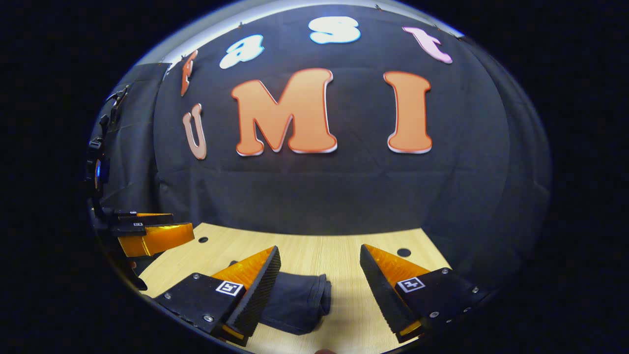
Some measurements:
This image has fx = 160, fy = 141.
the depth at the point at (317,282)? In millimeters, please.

334 mm

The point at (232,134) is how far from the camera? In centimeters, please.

49.7 cm

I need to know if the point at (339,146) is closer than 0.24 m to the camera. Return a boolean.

False

